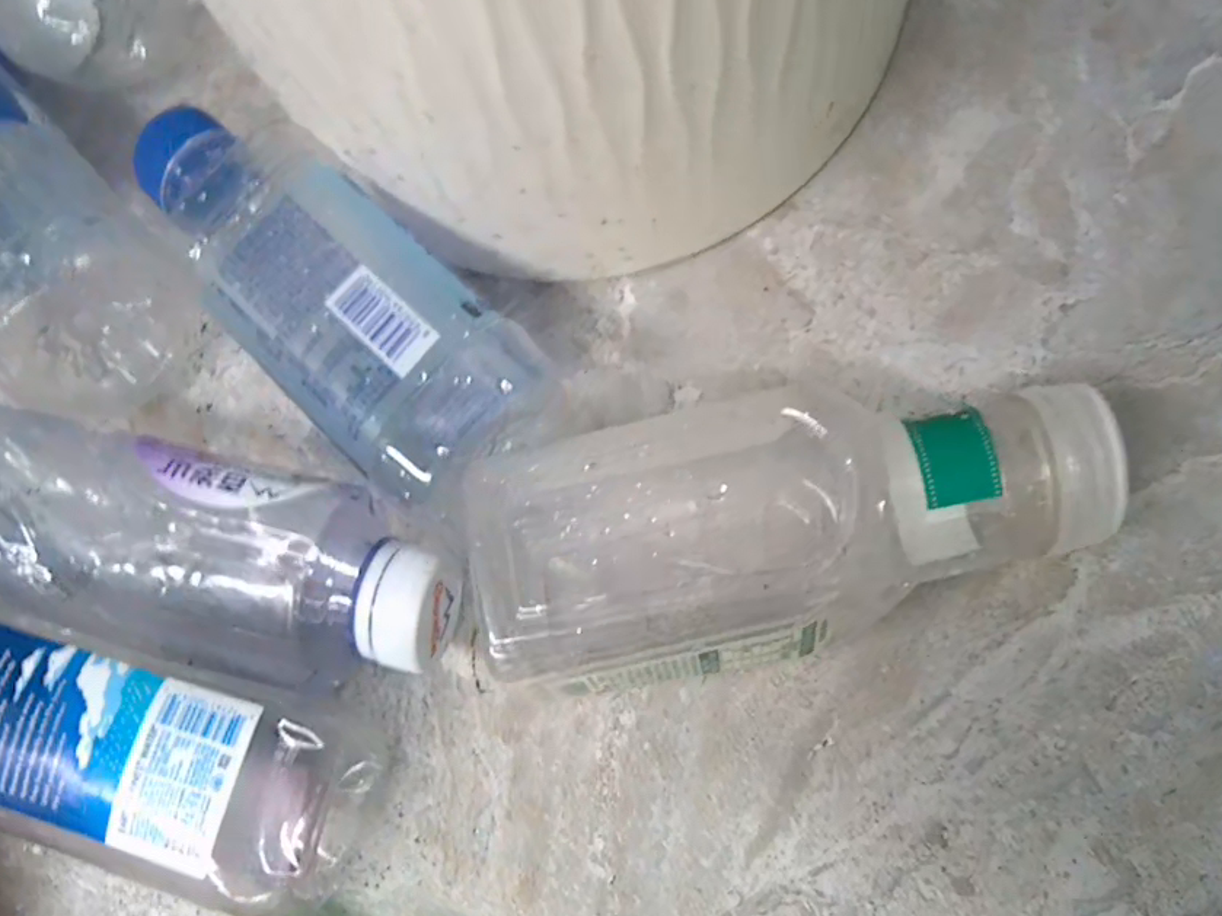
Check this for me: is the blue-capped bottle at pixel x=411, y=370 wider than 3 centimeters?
yes
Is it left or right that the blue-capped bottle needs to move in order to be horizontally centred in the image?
right
